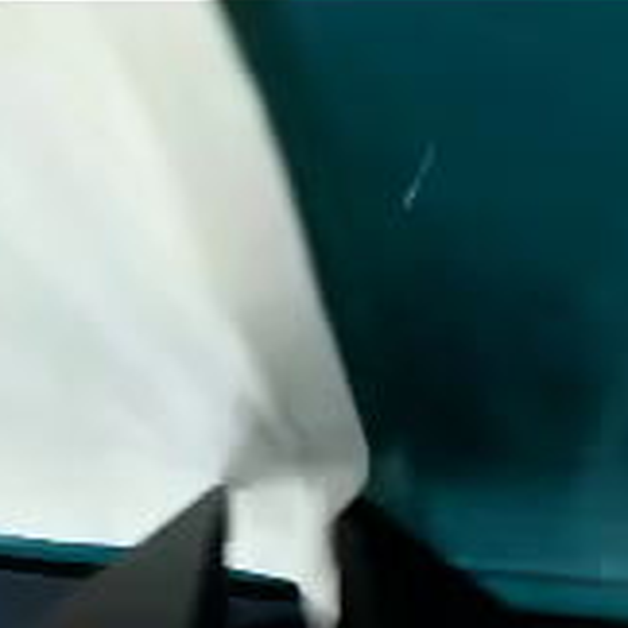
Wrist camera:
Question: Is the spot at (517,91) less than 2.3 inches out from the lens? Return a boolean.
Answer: false

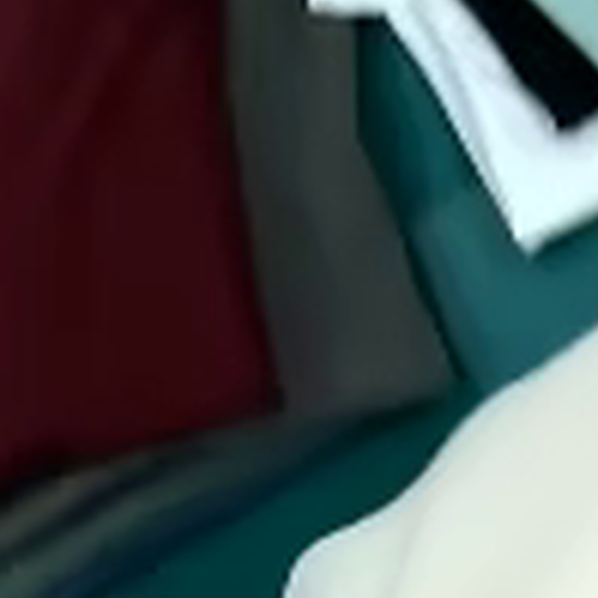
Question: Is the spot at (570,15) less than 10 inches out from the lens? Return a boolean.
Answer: false

